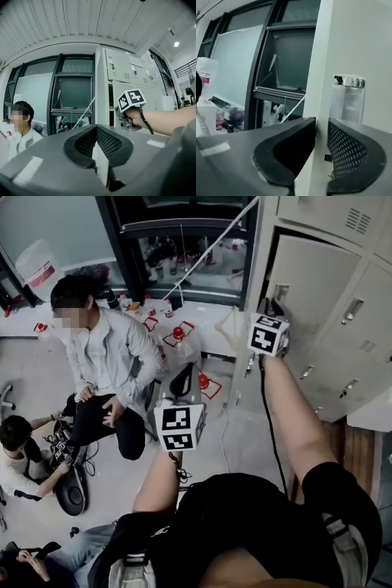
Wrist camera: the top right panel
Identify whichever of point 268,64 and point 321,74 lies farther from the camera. Point 268,64.
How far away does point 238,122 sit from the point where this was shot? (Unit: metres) 1.69 m.
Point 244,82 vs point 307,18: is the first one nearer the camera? Nope.
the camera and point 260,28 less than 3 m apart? Yep.
